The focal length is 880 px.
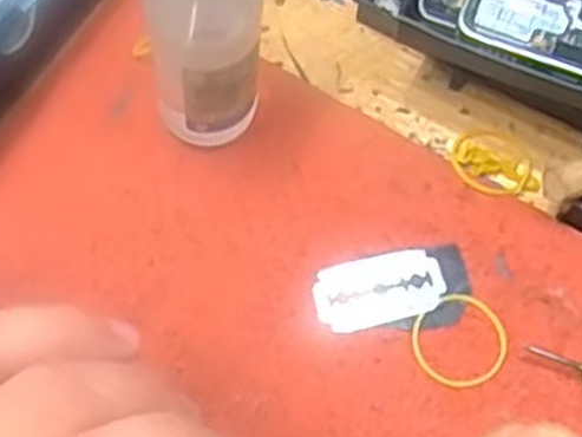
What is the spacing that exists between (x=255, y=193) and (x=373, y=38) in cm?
7.9

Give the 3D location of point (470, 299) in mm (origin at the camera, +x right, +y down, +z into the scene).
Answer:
(58, 26, 290)

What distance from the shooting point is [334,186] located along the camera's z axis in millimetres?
303

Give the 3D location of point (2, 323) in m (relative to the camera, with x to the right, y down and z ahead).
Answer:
(-0.066, 0.024, 0.197)

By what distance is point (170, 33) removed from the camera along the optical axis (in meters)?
0.253

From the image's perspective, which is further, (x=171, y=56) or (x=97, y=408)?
(x=171, y=56)

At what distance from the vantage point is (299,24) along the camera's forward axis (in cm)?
33.4

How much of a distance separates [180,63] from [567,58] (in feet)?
0.387

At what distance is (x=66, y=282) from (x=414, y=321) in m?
0.113

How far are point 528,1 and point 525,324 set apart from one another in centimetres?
10.2

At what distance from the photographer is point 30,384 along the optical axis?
17.9cm

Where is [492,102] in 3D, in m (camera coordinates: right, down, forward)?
(0.073, -0.042, 0.326)

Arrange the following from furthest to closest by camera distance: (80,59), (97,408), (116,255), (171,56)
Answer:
(80,59) > (116,255) > (171,56) > (97,408)

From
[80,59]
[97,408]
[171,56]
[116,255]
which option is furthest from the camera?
[80,59]

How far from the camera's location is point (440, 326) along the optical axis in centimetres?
28.6

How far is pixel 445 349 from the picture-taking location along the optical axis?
0.930 feet

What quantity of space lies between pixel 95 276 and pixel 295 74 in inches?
4.15

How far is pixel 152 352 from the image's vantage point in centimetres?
27.4

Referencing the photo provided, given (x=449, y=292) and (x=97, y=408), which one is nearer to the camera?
(x=97, y=408)

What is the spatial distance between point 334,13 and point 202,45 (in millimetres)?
94

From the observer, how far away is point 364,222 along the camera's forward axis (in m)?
0.298

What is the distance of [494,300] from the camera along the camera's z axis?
29.1cm

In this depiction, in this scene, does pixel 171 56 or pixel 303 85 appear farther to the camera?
pixel 303 85
